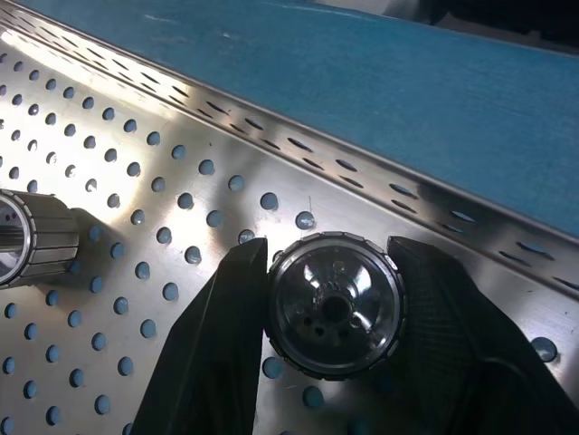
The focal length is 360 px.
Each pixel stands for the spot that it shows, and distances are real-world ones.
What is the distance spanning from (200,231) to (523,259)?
0.100 m

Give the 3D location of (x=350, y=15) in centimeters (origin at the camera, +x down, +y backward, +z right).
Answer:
(-7.3, -12.4, 2.1)

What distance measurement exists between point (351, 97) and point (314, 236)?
1.90 inches

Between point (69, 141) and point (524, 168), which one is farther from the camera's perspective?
point (69, 141)

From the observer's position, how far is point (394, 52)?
0.116 meters

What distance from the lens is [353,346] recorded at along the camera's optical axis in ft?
0.308

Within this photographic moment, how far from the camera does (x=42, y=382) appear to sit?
0.130m

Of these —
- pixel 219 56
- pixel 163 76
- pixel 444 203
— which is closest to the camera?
pixel 444 203

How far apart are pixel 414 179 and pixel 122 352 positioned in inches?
4.44

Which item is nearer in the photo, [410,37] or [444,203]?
[444,203]

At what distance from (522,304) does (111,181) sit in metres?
0.150

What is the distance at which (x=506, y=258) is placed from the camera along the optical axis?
0.098 m

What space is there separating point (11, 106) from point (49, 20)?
0.065m

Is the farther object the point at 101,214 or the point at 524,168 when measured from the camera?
the point at 101,214

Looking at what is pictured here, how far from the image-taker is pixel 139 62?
0.380 feet

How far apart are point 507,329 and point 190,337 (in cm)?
6.3

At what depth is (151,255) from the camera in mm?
130

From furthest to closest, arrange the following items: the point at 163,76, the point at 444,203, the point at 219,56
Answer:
the point at 219,56, the point at 163,76, the point at 444,203

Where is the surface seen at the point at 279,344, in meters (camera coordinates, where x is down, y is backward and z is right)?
(0.034, -0.098, -0.004)

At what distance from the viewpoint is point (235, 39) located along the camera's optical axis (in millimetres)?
135

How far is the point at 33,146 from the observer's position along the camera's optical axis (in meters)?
0.161

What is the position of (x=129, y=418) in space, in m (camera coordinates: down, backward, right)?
(0.066, -0.118, -0.055)

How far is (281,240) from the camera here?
113 millimetres
